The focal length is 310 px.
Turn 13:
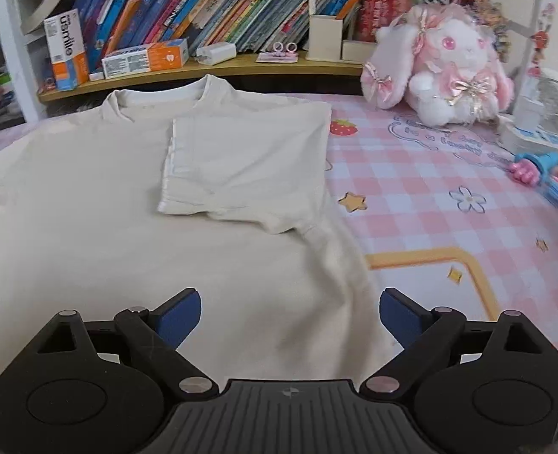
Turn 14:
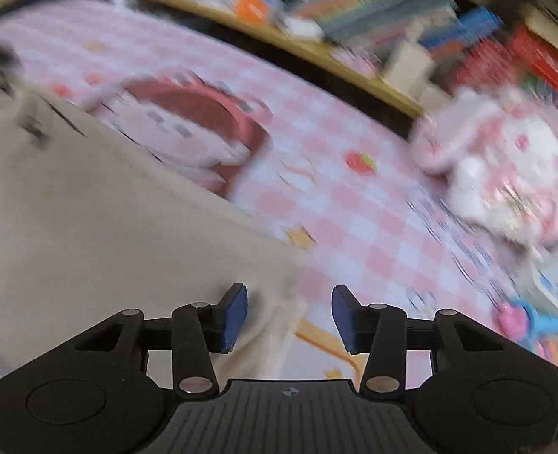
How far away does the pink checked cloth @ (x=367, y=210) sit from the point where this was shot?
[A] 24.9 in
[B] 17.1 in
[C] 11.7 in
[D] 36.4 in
[C]
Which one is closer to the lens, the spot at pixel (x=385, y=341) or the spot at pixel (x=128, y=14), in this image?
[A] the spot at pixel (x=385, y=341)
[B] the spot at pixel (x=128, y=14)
[A]
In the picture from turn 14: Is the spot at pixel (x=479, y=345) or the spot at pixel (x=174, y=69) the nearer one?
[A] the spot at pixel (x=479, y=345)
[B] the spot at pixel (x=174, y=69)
[A]
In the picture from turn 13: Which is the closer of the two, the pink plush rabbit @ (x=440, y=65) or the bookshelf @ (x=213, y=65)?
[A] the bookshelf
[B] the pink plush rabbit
[B]
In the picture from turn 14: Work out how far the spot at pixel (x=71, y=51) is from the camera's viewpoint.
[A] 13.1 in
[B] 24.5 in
[A]
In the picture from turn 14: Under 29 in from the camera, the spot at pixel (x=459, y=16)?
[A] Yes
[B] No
[A]
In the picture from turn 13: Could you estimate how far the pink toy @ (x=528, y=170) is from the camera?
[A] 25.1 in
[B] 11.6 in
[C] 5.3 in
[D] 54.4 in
[B]
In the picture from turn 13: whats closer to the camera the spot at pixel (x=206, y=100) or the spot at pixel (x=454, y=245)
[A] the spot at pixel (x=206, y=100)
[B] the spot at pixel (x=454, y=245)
[B]
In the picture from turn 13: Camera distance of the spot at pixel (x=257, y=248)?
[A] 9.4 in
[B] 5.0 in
[A]
